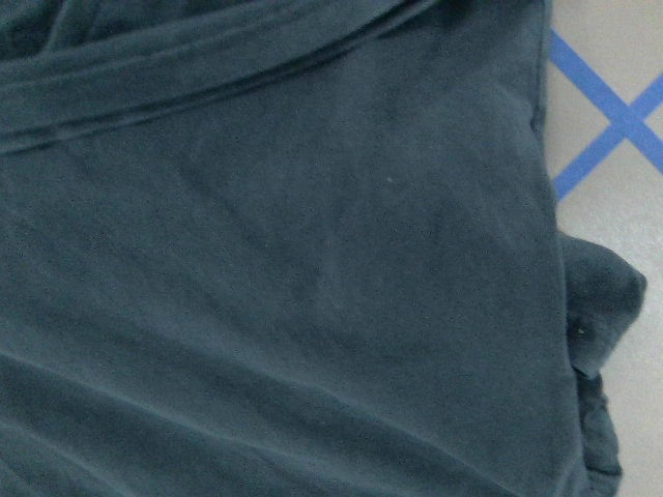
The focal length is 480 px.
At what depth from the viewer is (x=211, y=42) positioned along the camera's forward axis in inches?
8.83

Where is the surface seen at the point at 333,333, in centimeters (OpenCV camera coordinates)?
(0.0, 4.4, 24.3)

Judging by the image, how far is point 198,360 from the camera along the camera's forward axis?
10.24 inches

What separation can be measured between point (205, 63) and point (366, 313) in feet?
0.473

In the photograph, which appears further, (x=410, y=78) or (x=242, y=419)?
(x=242, y=419)

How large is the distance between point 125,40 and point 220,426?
0.666ft

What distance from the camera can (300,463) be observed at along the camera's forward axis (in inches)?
10.31

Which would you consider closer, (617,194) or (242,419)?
(617,194)

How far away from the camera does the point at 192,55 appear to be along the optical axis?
0.227 metres

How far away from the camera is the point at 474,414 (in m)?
0.237

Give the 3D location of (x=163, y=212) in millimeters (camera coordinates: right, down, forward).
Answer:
(-89, -18, 253)

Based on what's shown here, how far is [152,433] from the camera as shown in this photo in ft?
0.915

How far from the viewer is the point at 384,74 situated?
9.05 inches

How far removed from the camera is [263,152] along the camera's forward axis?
24.1cm

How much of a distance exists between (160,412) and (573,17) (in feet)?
0.959

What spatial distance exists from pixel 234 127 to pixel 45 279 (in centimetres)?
13.7

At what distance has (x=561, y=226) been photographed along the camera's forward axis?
24.0cm

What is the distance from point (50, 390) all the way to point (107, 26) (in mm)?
205

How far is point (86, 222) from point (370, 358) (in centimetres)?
16.8

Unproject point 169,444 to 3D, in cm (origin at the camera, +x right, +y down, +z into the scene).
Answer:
(-9.5, 11.5, 27.8)

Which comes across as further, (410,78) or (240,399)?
(240,399)
